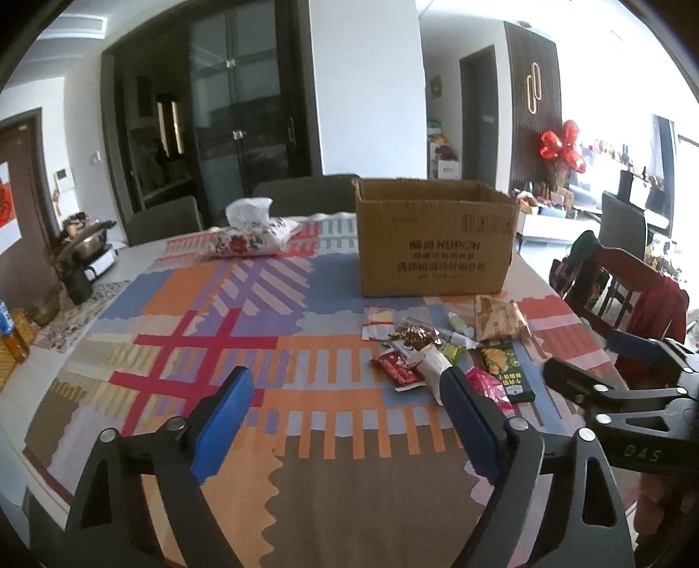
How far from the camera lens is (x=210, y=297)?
436 millimetres

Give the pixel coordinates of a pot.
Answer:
[83,245]

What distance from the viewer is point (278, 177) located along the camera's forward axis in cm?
149.7

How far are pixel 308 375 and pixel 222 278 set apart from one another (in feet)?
1.02

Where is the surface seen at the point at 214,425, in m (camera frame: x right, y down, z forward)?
(-0.044, 0.043, 0.075)

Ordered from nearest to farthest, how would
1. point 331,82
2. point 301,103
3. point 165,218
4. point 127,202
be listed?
point 165,218 < point 331,82 < point 301,103 < point 127,202

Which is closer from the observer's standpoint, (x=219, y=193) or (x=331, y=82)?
(x=331, y=82)

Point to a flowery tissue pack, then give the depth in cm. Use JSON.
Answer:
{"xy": [251, 238], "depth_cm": 52.9}

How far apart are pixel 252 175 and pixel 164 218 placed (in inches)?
31.37

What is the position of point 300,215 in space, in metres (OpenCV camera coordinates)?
(-0.142, -0.252, 0.799)

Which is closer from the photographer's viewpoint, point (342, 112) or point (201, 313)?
point (201, 313)

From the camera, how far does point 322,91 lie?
111.1cm

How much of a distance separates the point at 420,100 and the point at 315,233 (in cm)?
115.1

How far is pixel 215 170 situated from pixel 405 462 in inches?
70.70

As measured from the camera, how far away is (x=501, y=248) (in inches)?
13.15

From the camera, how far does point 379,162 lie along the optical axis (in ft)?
4.45

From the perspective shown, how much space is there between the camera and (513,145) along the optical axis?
1836 mm

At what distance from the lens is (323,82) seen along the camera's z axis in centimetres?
107.8

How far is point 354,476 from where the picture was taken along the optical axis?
7.55 inches
